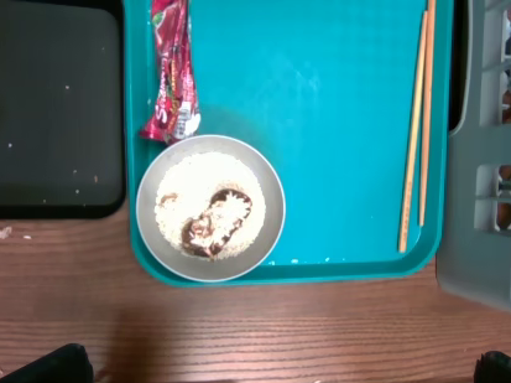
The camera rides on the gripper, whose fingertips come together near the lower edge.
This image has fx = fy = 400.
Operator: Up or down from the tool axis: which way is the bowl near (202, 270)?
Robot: down
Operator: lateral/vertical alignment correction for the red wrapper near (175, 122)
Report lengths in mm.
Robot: left by 87 / up by 5
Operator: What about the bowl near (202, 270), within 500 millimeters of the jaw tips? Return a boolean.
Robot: True
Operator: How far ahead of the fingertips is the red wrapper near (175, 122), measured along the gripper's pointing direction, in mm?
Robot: 251
